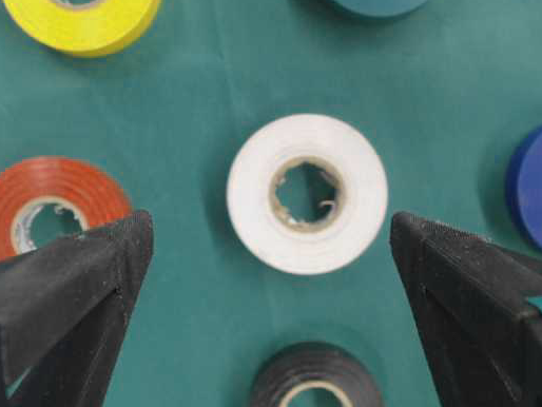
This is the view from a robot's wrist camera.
Q1. Need depth of the point at 534,200 from the camera. In millimetres, please. A rough figure will do. Format: JSON
A1. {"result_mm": 326}

Q2. Is the point at 142,260 or the point at 538,166 the nearer one? Format: JSON
A2. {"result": "point at 142,260"}

Q3. From the camera, how far is the point at 69,45 in millimetres? A rough figure will do. Format: JSON
A3. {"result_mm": 320}

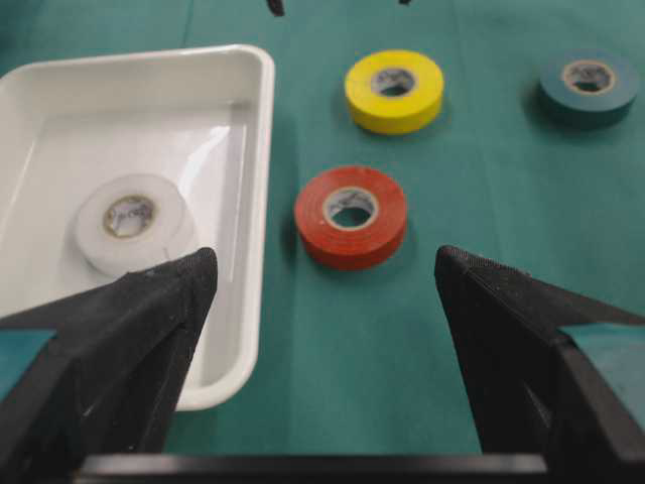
Q4. Need depth of the point at 358,376 from the camera. In millimetres, please. A rough figure will do. Format: JSON
A4. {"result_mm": 375}

Q5. Is the point at 179,216 or the point at 50,63 the nearer one? Format: JSON
A5. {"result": "point at 179,216"}

Q6. From the camera, how far is the point at 365,220 in millimetres? A rough figure will do. Format: JSON
A6. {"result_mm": 439}

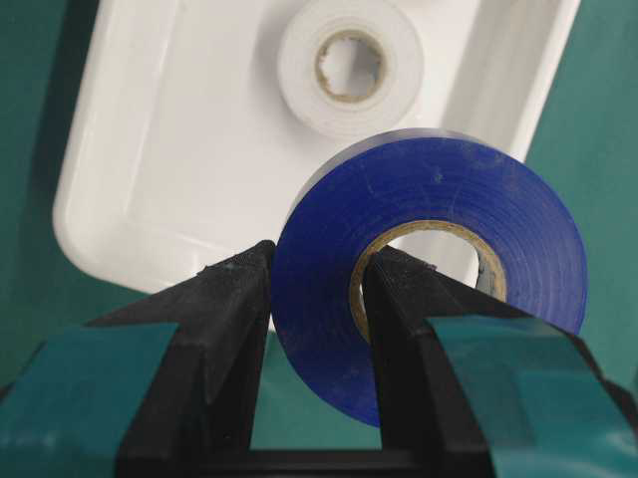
Q7. Need depth of the point at 18,354 from the camera. In millimetres, please. A rough figure will do. Format: JSON
A7. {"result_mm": 383}

Q8. Is the point at 348,51 or the point at 528,295 the nearer one? Format: JSON
A8. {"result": "point at 528,295"}

Q9. From the camera, how far is the point at 109,162 in millimetres? A rough figure will do. Format: JSON
A9. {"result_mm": 346}

